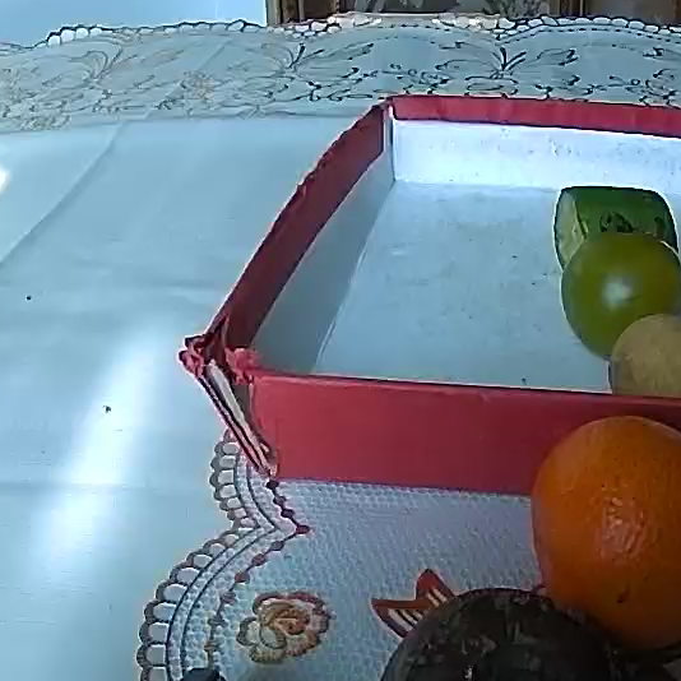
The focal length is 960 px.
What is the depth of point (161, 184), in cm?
36.4
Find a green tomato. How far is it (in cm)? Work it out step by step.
Location: (619, 279)
Endpoints: (567, 316), (672, 249)
Span in the image = √((672 - 567)² + (316 - 249)²) = 125 px
Real span ≈ 3.4 cm
Depth = focal length × real span / span in the image = 960 × 3.4 / 125 = 26.1 cm
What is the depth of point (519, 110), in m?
0.336
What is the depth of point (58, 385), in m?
0.249
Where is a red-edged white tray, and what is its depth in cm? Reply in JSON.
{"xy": [392, 338], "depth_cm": 26.4}
